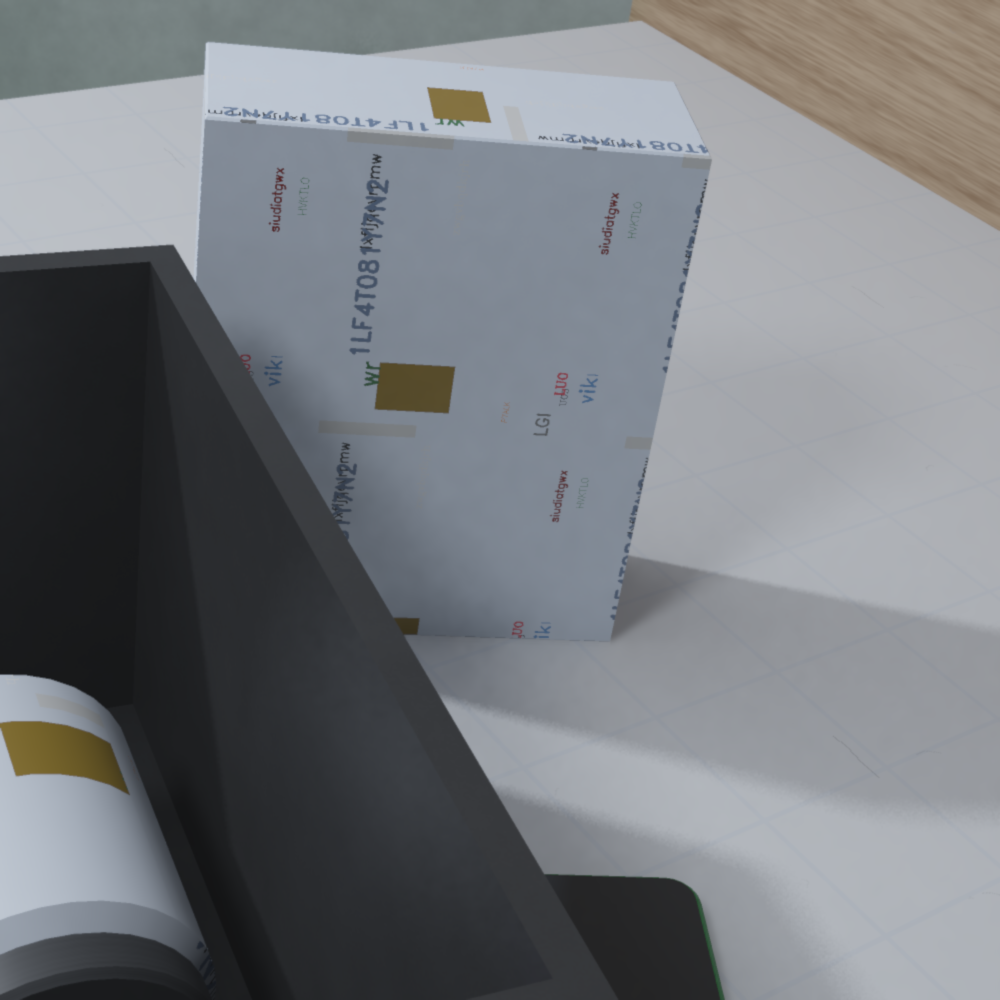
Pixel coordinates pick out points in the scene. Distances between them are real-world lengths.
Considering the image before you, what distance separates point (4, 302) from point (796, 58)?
73.9 centimetres

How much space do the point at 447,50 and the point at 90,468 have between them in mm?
667

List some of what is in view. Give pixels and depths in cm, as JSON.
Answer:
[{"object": "box", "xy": [456, 312], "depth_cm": 63.2}]

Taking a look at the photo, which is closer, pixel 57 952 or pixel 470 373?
pixel 57 952

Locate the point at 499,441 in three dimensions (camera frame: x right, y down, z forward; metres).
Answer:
(0.000, -0.020, 0.662)

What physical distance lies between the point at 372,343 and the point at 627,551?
0.13m

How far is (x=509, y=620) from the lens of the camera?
0.71 metres

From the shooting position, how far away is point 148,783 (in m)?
0.62

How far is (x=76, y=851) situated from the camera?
0.47m

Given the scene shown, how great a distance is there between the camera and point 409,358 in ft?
2.10

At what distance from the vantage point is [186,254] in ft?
3.04

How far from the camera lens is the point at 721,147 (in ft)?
3.69

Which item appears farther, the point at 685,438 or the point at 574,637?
the point at 685,438

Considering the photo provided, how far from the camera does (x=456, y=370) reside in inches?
25.37

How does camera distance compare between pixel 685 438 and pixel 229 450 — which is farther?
pixel 685 438

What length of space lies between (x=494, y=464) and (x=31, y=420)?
0.17 metres

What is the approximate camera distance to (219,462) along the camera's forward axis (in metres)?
0.52

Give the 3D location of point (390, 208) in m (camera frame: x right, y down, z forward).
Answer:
(-0.034, -0.092, 0.608)
